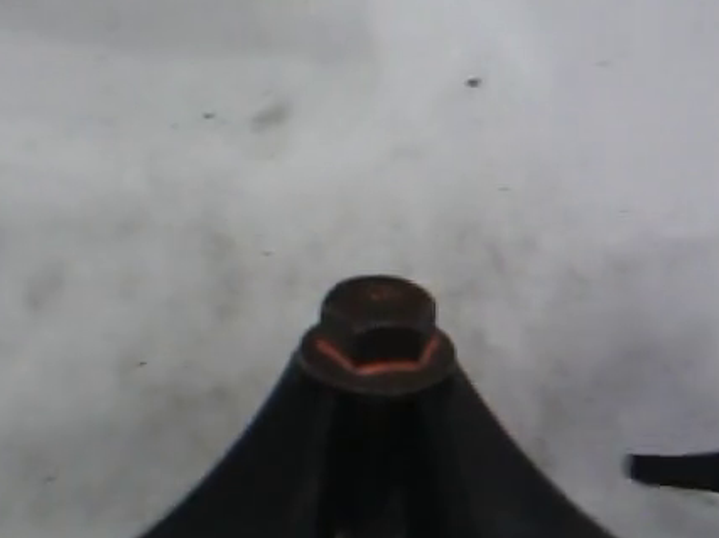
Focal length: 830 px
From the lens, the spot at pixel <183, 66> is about 280 millimeters away.
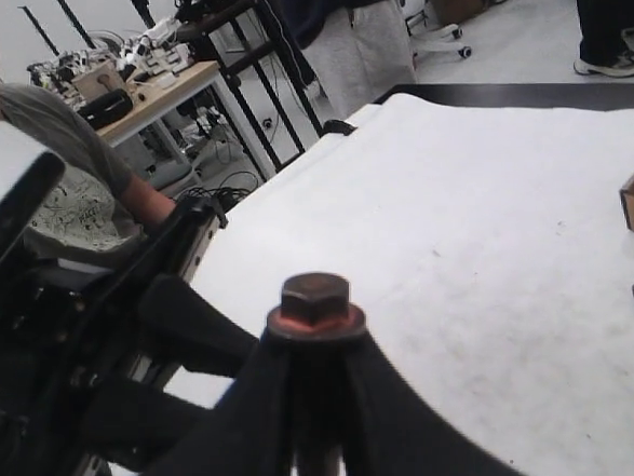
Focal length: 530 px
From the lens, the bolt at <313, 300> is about 101 millimeters away.
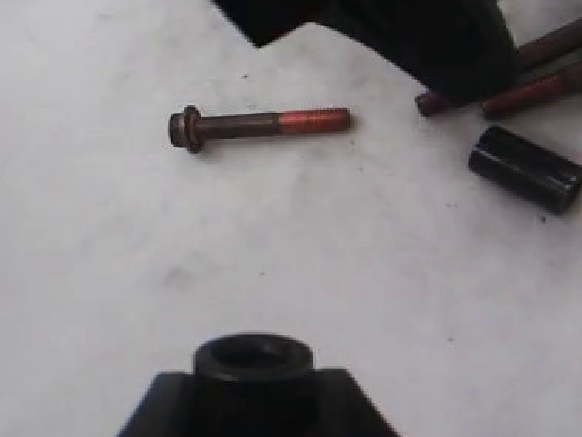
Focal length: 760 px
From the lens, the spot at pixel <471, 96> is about 232 millimeters away.
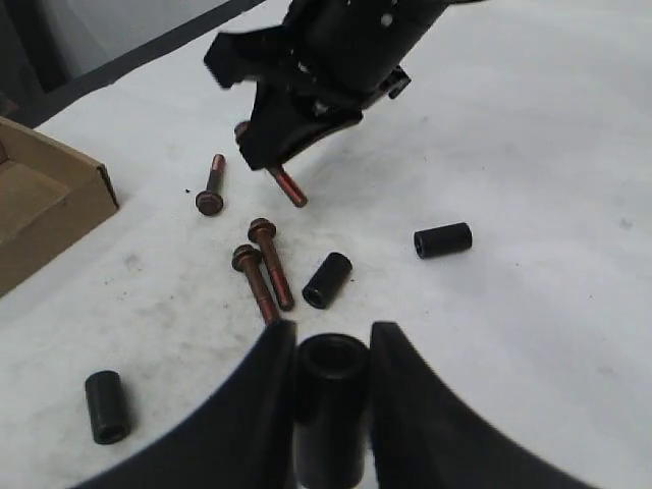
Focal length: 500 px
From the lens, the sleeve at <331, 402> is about 104 millimeters away.
